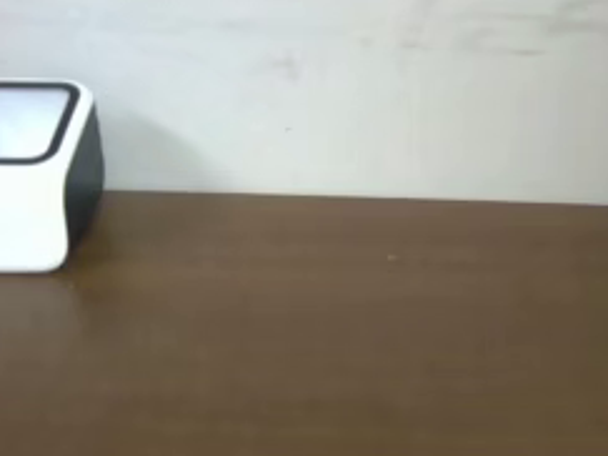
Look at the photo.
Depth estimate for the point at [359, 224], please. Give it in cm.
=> 58.9 centimeters.
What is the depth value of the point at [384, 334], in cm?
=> 45.3 centimeters.
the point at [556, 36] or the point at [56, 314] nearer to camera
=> The point at [56, 314].
